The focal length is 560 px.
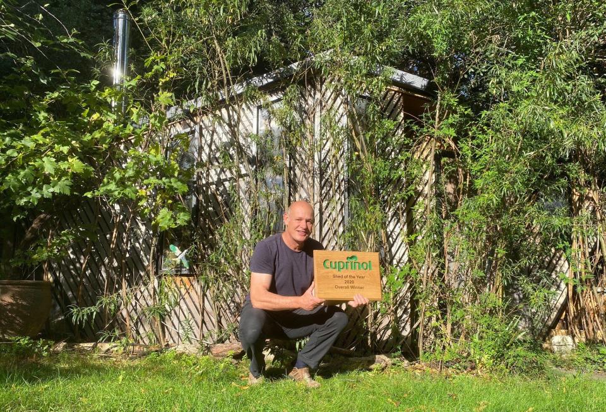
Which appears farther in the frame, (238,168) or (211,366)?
(238,168)

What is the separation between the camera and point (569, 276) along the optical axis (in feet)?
18.4

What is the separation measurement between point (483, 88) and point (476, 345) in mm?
2478

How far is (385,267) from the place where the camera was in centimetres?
505

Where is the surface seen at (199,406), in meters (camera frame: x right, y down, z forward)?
(-0.57, 1.10, 3.07)

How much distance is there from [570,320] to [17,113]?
20.4 feet

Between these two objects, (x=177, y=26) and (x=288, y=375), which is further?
(x=177, y=26)

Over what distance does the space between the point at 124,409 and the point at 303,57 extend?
11.8ft

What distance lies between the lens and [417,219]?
4910mm

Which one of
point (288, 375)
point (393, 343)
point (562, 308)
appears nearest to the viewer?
point (288, 375)

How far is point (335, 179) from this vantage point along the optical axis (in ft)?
17.6

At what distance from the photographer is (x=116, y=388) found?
3.47m

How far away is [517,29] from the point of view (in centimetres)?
471

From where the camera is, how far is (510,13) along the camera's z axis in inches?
184

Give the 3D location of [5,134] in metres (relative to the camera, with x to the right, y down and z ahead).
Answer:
(-2.74, -0.66, 5.16)

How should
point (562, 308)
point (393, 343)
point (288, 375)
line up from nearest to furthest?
point (288, 375) → point (393, 343) → point (562, 308)

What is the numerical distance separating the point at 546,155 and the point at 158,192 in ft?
11.4

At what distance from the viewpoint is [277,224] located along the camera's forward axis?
17.6 feet

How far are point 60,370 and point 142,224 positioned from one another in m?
2.95

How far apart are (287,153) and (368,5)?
1.51 meters

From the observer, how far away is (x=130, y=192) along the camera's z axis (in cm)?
512

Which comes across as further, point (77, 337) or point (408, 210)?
point (77, 337)

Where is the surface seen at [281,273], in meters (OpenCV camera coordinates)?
(-0.16, 0.50, 4.14)
